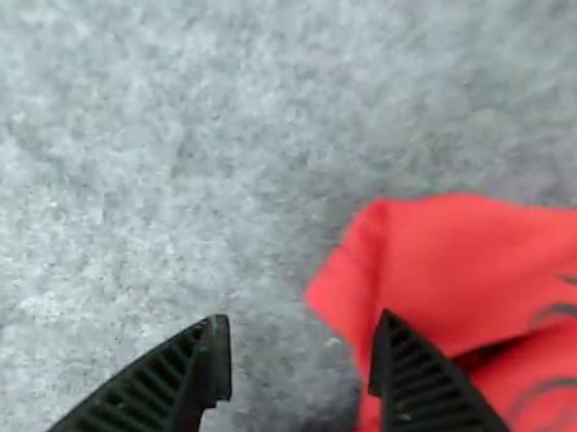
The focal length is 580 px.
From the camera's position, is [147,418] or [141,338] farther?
[141,338]

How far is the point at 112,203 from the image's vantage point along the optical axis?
14.2 cm

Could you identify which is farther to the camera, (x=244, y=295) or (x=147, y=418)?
(x=244, y=295)

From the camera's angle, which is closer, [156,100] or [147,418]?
[147,418]

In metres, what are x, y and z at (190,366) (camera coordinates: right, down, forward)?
(-0.019, 0.029, 0.110)

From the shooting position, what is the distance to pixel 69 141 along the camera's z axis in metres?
0.136

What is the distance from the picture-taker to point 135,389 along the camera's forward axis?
0.102m

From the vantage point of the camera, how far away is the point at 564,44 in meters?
0.143

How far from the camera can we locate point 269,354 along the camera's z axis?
0.160m

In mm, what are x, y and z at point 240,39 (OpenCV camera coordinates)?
(-11, -40, 134)

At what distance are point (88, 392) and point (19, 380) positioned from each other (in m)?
0.019

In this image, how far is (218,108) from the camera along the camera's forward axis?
13.8 centimetres

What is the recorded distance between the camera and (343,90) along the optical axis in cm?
14.0

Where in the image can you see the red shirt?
(457, 285)

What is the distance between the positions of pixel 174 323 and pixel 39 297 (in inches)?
1.41

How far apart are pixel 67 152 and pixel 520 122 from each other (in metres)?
0.111

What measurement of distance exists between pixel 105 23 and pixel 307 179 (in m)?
0.059

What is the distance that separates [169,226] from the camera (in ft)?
0.479
